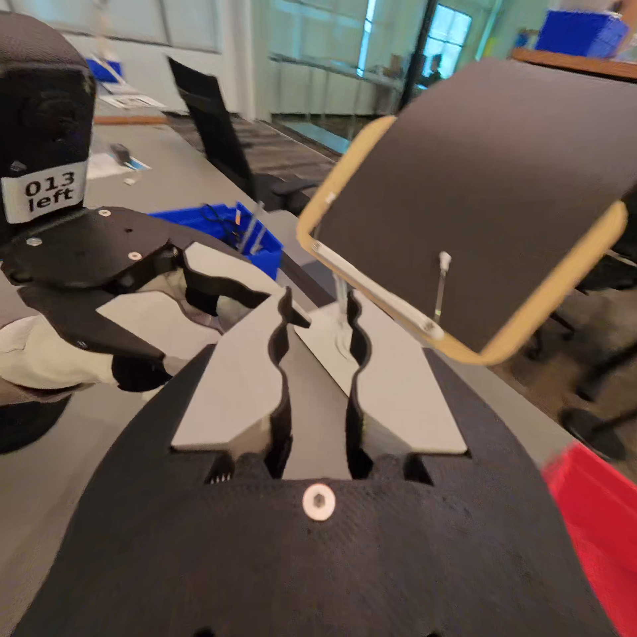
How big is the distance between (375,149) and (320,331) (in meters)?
0.308

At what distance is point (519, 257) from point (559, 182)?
99 millimetres

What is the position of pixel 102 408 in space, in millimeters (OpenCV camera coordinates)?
(-294, 123, 364)

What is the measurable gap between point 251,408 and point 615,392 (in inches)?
86.64

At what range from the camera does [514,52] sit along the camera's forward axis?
106.3cm

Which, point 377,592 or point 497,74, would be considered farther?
point 497,74

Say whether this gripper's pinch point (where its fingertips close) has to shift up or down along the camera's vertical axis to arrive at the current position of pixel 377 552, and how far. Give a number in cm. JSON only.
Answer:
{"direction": "down", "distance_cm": 5.3}

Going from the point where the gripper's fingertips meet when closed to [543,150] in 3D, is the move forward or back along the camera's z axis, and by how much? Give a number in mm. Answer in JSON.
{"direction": "forward", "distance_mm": 168}

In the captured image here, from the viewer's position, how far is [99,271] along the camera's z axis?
0.443 feet

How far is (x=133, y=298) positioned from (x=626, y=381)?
2.359 metres

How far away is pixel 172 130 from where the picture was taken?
1.433 m

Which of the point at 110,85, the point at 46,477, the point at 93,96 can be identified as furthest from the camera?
the point at 110,85

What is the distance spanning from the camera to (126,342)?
0.120 meters

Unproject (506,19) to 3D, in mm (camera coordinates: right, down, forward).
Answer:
(2804, -4465, 3994)

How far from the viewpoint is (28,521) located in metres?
0.277

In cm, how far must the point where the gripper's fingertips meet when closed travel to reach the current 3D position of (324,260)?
25.1

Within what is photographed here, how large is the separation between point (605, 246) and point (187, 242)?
1.252 ft

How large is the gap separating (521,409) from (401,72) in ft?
21.236

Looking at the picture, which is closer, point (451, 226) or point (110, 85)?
point (451, 226)

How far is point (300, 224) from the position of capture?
43.2 cm

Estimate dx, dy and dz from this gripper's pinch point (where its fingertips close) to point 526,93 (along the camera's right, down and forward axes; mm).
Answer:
(287, -296, 217)

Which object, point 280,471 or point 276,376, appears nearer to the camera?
point 276,376

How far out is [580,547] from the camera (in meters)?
0.324

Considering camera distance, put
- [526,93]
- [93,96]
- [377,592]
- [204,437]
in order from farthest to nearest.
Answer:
1. [526,93]
2. [93,96]
3. [204,437]
4. [377,592]

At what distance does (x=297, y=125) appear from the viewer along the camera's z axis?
4521 mm

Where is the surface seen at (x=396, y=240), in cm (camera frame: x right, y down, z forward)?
(10.3, -10.4, 35.4)

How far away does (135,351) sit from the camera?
11.9 centimetres
